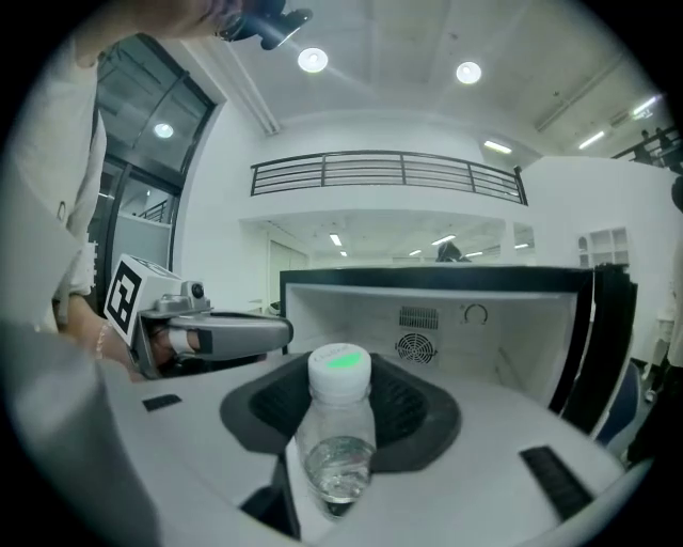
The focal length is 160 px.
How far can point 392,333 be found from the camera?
37.2 cm

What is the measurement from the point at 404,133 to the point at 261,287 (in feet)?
16.514

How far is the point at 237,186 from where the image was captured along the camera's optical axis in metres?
2.619

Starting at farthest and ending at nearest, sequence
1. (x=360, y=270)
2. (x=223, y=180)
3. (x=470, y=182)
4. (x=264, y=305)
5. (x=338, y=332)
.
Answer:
(x=264, y=305), (x=470, y=182), (x=223, y=180), (x=338, y=332), (x=360, y=270)

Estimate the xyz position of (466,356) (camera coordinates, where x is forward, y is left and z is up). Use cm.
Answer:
(26.7, -25.6, -16.9)

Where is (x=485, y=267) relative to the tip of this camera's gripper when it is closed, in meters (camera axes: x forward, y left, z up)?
(0.008, -0.130, 0.060)

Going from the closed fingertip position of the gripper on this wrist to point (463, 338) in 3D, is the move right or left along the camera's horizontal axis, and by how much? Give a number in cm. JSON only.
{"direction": "right", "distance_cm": 25.3}

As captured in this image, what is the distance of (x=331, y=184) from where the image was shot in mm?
2857

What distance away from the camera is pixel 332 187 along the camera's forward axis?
2.650 meters

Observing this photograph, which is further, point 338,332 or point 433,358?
point 338,332

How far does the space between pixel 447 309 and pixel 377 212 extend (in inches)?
105.66

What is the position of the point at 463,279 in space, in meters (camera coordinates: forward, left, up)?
(0.125, -0.106, -0.003)

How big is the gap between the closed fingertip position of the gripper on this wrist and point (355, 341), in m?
0.350

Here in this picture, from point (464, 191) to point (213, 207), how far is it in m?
4.559

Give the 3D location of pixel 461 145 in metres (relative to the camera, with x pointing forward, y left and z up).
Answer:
(2.677, -2.778, 3.099)

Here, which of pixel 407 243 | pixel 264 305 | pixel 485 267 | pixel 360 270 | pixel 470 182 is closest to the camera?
pixel 485 267

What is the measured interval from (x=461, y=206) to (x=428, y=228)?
1368mm

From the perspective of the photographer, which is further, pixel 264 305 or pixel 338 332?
pixel 264 305

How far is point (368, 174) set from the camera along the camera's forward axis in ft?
9.172

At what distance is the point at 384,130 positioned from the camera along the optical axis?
2.811 metres

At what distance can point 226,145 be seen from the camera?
2.090 m

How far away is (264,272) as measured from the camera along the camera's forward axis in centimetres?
387.0

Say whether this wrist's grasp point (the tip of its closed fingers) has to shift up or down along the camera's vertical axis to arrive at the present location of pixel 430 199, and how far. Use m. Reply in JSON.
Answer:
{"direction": "up", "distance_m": 1.421}

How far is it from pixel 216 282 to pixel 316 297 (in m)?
2.940

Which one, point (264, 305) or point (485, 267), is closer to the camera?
point (485, 267)

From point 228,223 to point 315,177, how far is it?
1.885 m

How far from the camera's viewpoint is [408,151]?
275.4 centimetres
